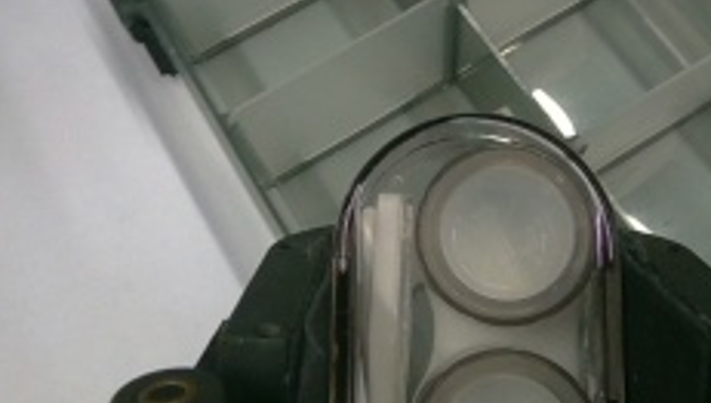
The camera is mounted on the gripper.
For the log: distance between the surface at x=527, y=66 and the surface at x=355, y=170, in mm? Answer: 61 mm
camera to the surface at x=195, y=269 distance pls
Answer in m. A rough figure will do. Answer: 0.19 m
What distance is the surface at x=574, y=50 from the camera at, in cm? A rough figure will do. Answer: 20 cm
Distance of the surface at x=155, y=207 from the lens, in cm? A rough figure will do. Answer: 20 cm
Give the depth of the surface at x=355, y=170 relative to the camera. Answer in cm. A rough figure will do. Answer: 20 cm
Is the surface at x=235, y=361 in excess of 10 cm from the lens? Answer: No
